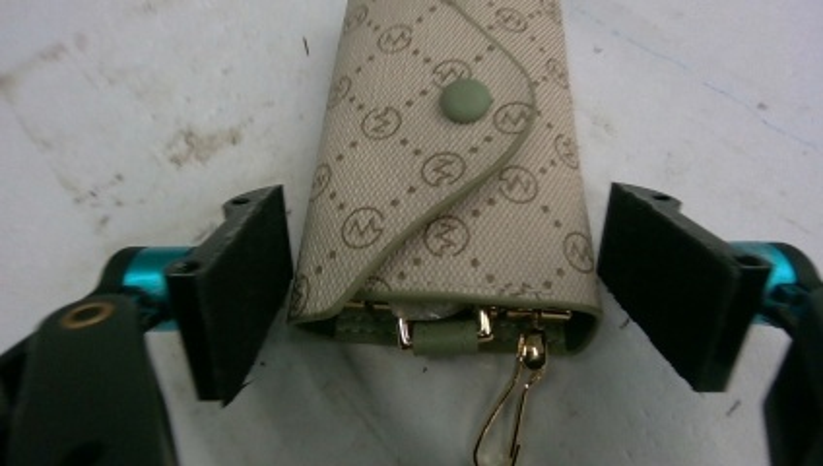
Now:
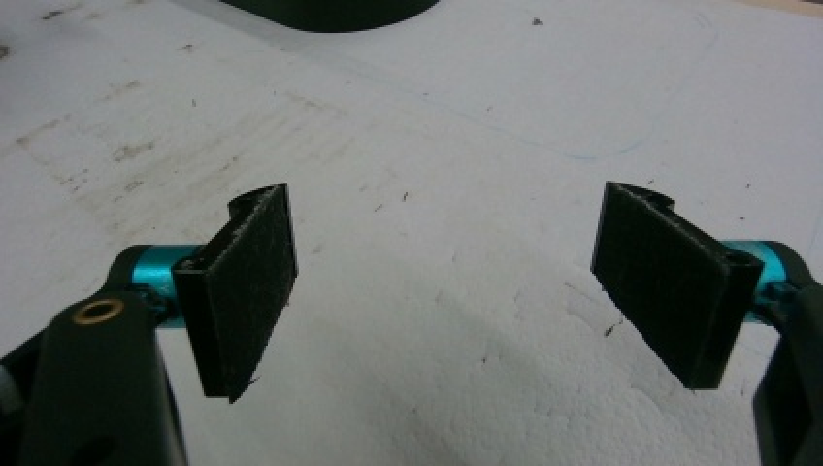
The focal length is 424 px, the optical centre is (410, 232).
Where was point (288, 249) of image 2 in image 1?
on the gripper
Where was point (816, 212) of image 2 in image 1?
out of view
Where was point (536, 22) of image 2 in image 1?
out of view
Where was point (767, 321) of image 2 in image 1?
on the gripper
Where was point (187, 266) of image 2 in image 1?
on the gripper
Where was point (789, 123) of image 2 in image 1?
out of view
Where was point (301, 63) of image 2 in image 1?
out of view
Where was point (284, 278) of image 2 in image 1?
on the gripper
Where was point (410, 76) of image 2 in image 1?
[722, 55]
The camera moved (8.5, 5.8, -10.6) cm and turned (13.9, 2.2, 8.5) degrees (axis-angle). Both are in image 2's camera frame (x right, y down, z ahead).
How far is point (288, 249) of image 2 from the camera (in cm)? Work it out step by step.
Same point in image 1: it moves with the camera, so can't triangulate
Estimated depth ≈ 10.4 cm
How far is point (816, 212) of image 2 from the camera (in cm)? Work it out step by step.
Same point in image 1: out of view, so can't triangulate
Estimated depth ≈ 16.4 cm
